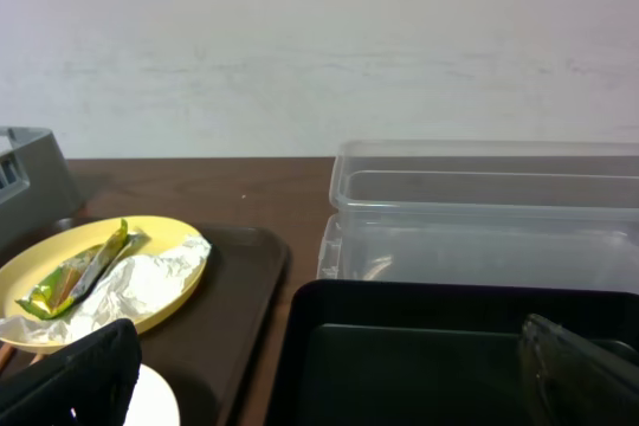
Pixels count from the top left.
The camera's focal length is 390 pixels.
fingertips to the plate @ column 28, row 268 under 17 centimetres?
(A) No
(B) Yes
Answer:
A
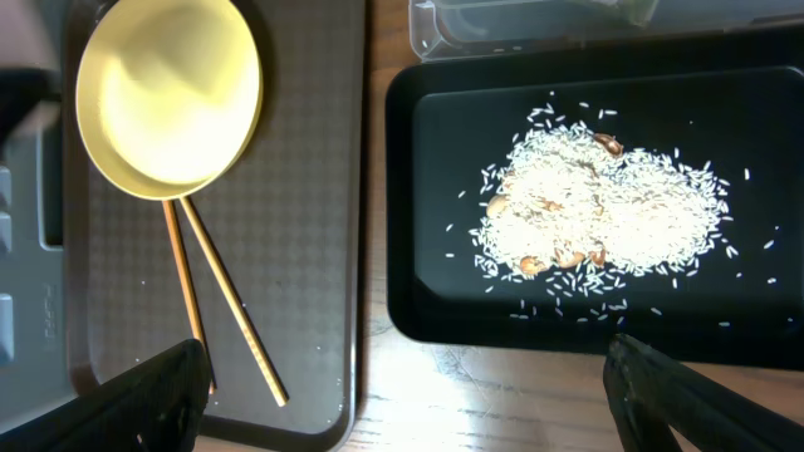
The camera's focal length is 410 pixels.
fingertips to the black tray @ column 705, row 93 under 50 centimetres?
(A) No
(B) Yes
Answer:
B
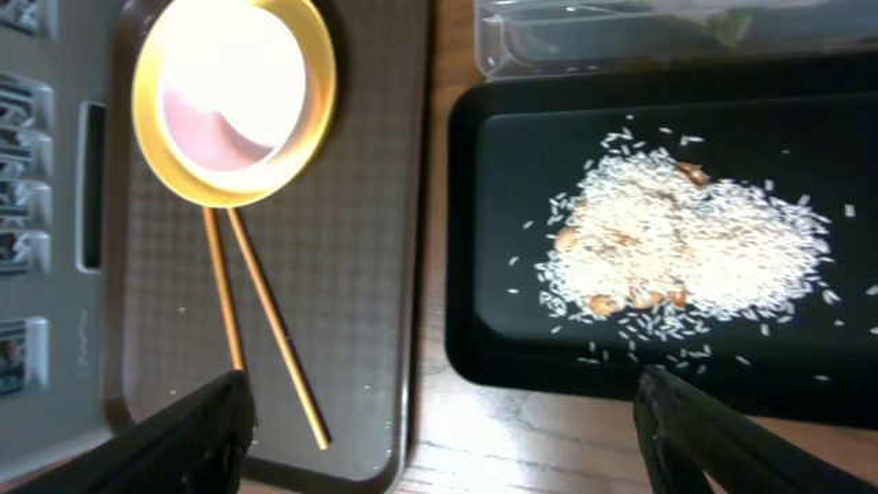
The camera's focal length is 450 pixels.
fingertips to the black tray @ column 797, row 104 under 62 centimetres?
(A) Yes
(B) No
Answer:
A
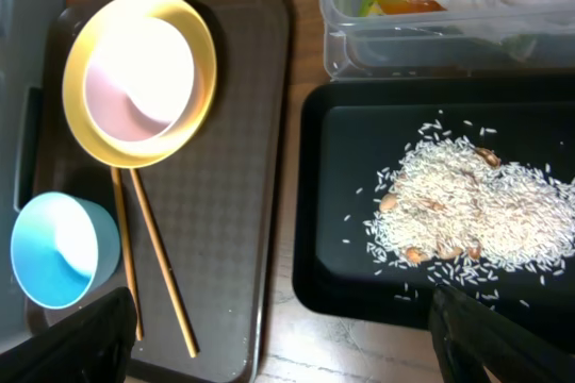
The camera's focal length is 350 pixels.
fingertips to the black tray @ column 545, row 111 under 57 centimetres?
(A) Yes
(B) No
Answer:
A
